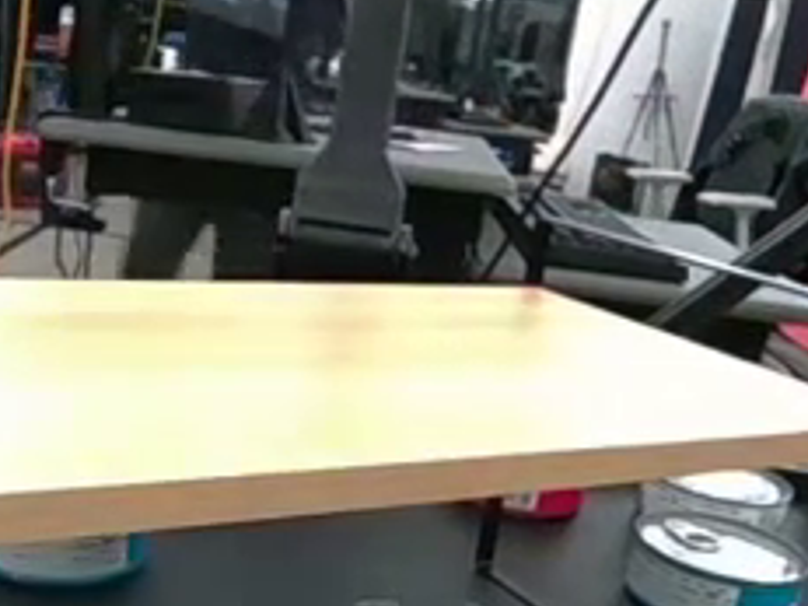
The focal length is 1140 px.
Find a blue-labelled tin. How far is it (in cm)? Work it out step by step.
Pixel: (711, 572)
Edge pixels: (631, 547), (797, 602)
Size in pixels = sqrt((797 - 631)^2 + (602 - 547)^2) = 175 px
Real size ≈ 8.2 cm
Distance from the camera = focal length * real size / size in pixels = 1140 * 8.2 / 175 = 53.4 cm
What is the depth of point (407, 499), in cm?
25.9
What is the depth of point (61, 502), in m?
0.22
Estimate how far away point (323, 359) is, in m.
0.32
